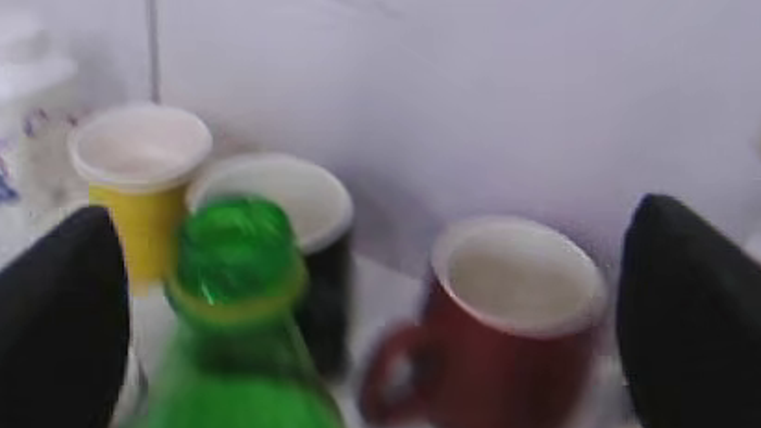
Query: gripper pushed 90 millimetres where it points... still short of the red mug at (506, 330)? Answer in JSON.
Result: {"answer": true}
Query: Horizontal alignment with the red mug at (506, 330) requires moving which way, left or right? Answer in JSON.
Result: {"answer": "right"}
